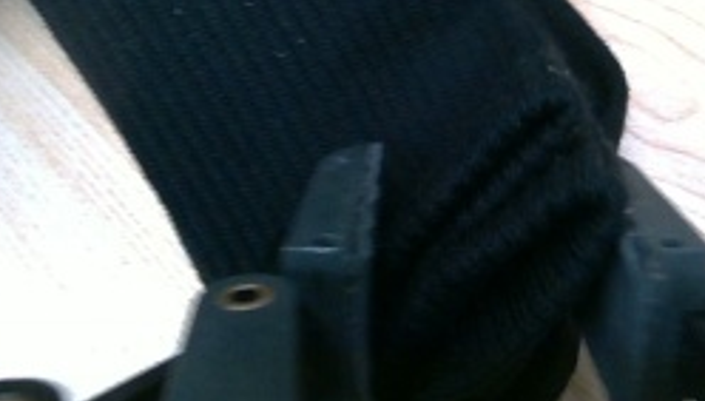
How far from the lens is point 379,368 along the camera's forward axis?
0.278 ft

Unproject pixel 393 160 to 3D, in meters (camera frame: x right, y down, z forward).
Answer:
(0.006, -0.006, 0.093)

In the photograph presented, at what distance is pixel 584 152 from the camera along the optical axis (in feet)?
0.266

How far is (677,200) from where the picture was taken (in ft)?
0.357

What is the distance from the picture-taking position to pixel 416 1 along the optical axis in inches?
3.65

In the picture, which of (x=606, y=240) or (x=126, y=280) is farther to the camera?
(x=126, y=280)

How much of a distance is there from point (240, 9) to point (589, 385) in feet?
0.269

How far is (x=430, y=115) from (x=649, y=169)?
4.9 cm

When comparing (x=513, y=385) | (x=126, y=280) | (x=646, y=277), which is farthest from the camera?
(x=126, y=280)

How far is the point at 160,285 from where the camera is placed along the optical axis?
0.128 metres

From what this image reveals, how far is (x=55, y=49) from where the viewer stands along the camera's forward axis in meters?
0.148

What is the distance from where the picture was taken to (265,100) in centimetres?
9.7

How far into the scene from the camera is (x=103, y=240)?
13.4 centimetres

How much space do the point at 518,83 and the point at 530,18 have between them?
13 millimetres

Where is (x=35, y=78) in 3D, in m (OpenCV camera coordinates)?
(-0.072, -0.028, 0.148)

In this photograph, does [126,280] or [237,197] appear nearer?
[237,197]

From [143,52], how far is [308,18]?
26mm

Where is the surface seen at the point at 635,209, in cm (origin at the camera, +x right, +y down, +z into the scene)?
(3.6, 0.1, 7.6)

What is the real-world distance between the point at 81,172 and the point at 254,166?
2.34 inches

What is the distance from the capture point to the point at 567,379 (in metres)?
0.094

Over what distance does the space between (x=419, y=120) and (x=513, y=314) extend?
0.103ft

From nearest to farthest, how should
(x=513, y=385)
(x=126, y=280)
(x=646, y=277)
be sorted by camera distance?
(x=646, y=277), (x=513, y=385), (x=126, y=280)
